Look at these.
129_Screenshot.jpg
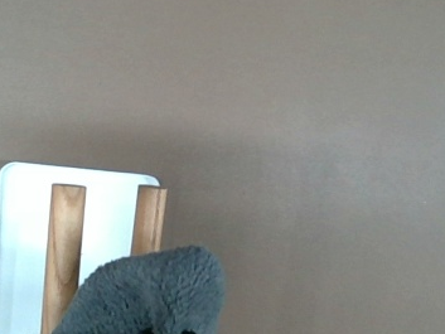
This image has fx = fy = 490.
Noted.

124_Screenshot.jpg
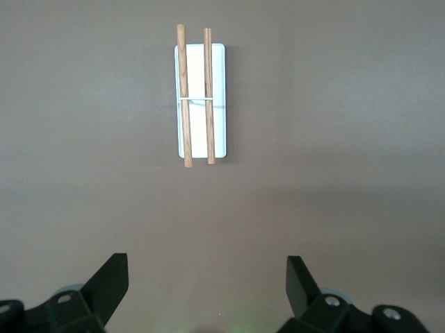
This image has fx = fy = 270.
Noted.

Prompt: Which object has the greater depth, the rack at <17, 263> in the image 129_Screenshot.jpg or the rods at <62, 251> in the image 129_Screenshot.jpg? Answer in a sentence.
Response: Between the rack at <17, 263> in the image 129_Screenshot.jpg and the rods at <62, 251> in the image 129_Screenshot.jpg, the object deeper in the scene is the rack.

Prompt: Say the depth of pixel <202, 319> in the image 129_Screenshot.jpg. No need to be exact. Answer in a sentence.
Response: The distance from the camera to pixel <202, 319> in the image 129_Screenshot.jpg is 16 centimetres.

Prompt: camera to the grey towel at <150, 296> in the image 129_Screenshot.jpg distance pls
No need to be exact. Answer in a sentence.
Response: The camera's distance to the grey towel at <150, 296> in the image 129_Screenshot.jpg comes out to 15 centimetres.

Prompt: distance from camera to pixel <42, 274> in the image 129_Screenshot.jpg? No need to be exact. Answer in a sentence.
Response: Pixel <42, 274> in the image 129_Screenshot.jpg has a depth from the camera of 32 centimetres.

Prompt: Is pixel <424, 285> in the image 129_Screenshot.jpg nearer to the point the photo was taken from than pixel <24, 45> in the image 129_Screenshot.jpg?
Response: no

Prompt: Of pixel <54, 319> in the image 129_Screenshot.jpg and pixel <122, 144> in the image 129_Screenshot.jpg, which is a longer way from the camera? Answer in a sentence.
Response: Of pixel <54, 319> in the image 129_Screenshot.jpg and pixel <122, 144> in the image 129_Screenshot.jpg, the one farther from the camera is pixel <122, 144> in the image 129_Screenshot.jpg.

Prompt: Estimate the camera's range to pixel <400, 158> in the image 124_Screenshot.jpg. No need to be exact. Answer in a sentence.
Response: Seen from the camera, pixel <400, 158> in the image 124_Screenshot.jpg lies at a depth of 59 centimetres.

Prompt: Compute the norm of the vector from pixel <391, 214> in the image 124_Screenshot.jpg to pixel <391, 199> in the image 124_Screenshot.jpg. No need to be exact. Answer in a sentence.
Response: The segment joining pixel <391, 214> in the image 124_Screenshot.jpg and pixel <391, 199> in the image 124_Screenshot.jpg has a length of 3 centimetres.

